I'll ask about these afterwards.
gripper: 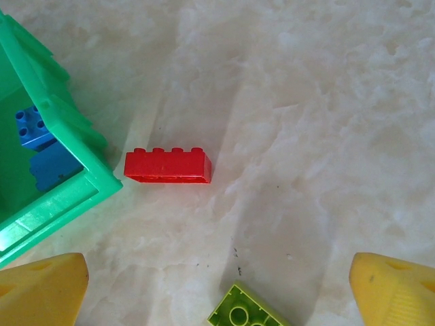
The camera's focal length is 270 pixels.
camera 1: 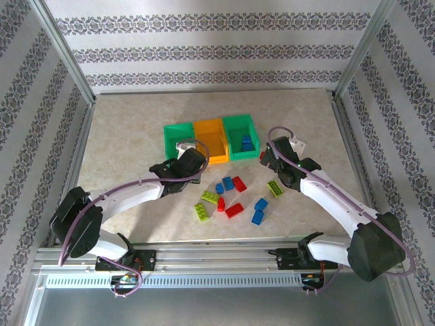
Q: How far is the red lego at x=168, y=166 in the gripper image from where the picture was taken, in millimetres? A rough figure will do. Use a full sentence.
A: Measured from the camera, the red lego at x=168, y=166 in the gripper image is 204 millimeters away.
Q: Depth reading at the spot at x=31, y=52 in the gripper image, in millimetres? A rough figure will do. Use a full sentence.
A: In camera coordinates, the spot at x=31, y=52 in the gripper image has a depth of 213 millimeters.
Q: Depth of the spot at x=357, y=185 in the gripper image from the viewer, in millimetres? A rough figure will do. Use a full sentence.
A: The range from the camera to the spot at x=357, y=185 in the gripper image is 211 millimeters.
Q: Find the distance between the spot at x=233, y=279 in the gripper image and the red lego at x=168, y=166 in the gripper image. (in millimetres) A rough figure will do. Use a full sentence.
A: Going straight from the spot at x=233, y=279 in the gripper image to the red lego at x=168, y=166 in the gripper image covers 101 millimeters.
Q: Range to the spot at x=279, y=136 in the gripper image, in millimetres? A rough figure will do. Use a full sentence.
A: Along the camera's viewing axis, the spot at x=279, y=136 in the gripper image is 230 millimeters out.
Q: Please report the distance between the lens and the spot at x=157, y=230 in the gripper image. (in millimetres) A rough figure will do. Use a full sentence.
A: The spot at x=157, y=230 in the gripper image lies at roughly 225 millimeters from the camera.
